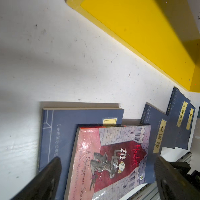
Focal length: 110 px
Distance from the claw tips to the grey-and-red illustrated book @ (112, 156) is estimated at 117 mm.
